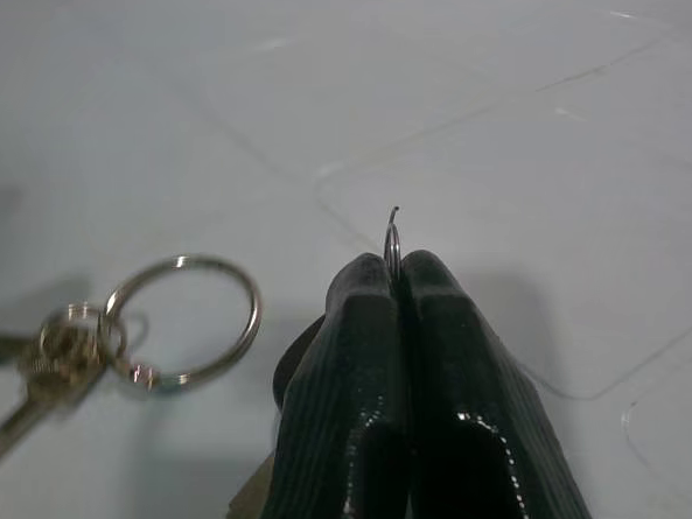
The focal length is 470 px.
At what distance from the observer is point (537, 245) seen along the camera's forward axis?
144mm

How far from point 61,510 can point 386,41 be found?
0.785 feet

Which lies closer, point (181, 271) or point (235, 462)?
point (235, 462)

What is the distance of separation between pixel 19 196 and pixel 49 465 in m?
0.105

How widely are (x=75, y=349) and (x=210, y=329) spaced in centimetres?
3.3

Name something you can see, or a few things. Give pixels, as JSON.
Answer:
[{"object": "thin wire hook", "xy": [391, 237]}]

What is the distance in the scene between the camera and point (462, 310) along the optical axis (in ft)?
0.233

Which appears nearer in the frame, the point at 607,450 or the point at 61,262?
the point at 607,450

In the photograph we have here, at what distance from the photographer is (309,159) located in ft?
0.587

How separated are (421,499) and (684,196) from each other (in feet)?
0.487

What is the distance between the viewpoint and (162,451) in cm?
10.7

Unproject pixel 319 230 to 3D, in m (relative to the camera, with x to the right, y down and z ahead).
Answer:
(-0.009, -0.009, 0.153)

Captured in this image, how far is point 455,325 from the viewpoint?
6.8 centimetres

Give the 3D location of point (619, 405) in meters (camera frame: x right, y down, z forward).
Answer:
(0.063, 0.034, 0.110)

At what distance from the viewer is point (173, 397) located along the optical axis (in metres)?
0.115

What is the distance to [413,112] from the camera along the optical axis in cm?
19.9

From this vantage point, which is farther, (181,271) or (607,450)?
(181,271)

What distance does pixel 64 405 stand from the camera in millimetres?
115
